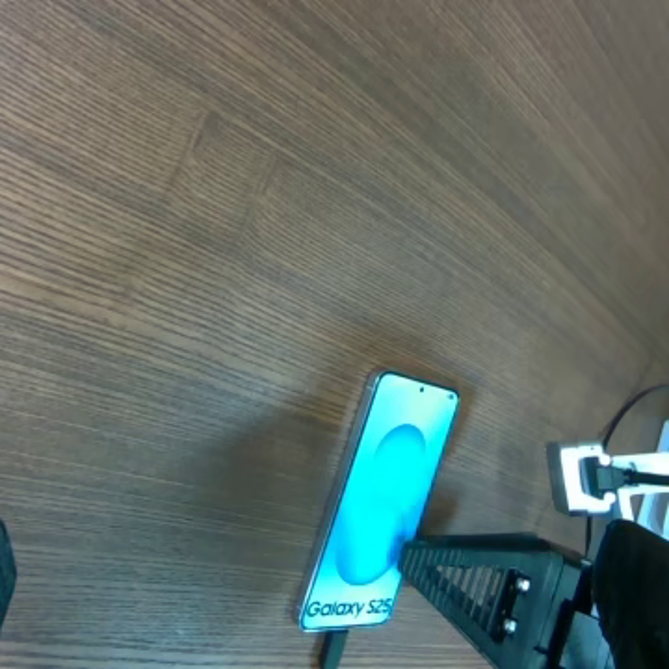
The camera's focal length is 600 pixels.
What length does the phone have?
0.14 metres
